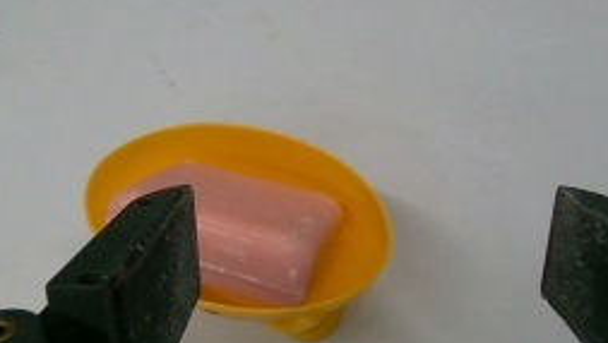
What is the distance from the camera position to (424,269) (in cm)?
23.0

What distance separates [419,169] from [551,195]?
6.4 cm

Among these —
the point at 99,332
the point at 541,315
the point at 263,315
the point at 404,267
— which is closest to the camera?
the point at 99,332

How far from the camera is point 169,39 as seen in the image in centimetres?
34.8

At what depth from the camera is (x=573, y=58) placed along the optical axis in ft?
0.941

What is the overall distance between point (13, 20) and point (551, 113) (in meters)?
0.365

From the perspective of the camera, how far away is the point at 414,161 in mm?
264

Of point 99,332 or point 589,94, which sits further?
point 589,94

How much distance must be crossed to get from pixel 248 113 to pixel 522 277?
0.168m

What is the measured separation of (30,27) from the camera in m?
0.380

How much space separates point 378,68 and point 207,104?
10.1cm

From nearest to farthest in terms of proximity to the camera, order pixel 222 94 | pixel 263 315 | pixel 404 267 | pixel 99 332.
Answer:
1. pixel 99 332
2. pixel 263 315
3. pixel 404 267
4. pixel 222 94

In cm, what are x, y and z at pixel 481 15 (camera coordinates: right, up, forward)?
(10.8, 9.4, 31.6)

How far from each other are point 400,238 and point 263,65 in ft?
0.465

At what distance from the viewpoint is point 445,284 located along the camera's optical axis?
0.738ft

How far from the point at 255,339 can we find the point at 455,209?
11.0 centimetres

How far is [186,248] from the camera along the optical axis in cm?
9.8

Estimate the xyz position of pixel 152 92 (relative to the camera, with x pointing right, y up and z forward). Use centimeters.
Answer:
(-9.1, 4.7, 32.3)

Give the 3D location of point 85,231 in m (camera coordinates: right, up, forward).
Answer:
(-0.112, -0.031, 0.272)

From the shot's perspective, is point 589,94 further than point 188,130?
Yes

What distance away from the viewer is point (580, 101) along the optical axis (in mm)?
269

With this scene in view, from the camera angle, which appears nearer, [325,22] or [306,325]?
[306,325]

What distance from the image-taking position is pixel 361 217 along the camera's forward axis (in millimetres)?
198
